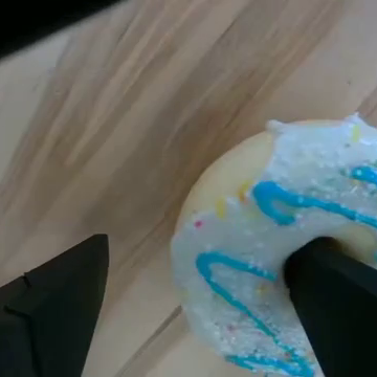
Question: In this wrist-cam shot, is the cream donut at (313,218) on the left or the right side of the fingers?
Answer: right

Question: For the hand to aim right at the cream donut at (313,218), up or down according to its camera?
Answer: up

